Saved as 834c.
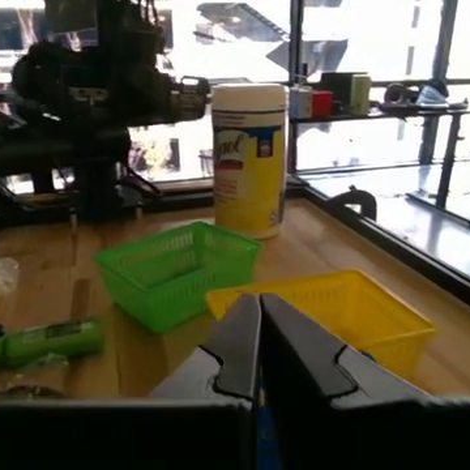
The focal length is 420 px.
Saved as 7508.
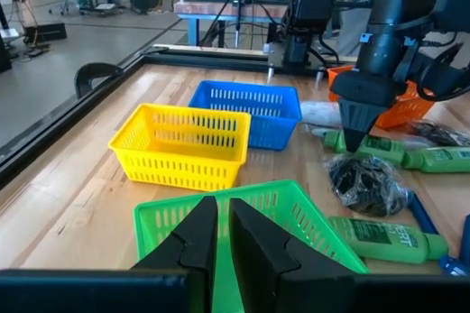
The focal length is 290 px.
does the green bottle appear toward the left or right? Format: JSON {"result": "right"}
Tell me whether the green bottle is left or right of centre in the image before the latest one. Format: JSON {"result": "left"}
